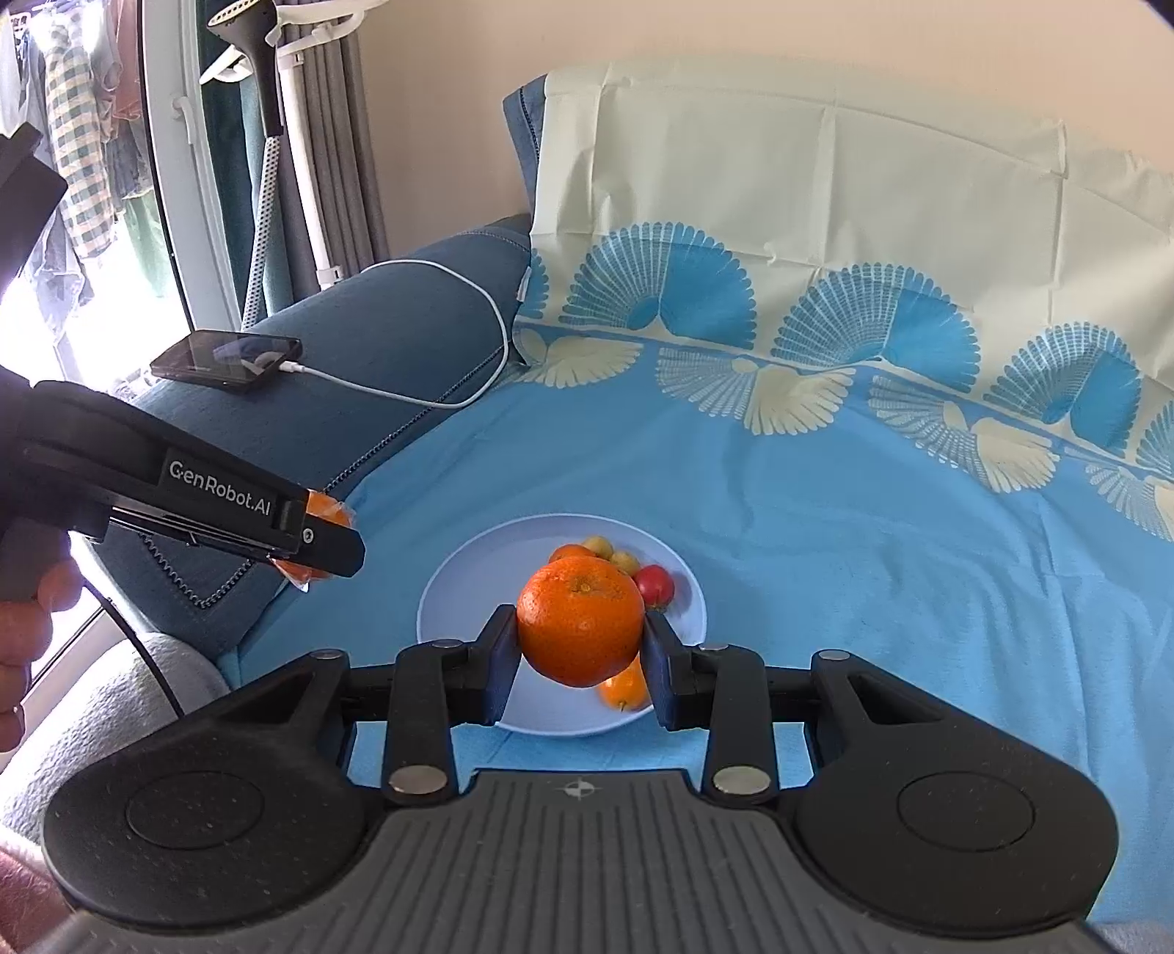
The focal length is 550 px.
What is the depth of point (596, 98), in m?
0.590
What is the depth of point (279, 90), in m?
0.580
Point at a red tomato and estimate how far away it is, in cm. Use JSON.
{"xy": [658, 588], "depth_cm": 37.7}
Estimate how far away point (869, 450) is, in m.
0.519
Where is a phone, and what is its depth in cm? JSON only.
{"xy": [218, 359], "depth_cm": 39.4}
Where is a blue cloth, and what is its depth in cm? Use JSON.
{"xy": [1029, 610], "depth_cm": 33.8}
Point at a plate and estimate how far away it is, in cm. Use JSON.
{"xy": [486, 574], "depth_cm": 40.6}
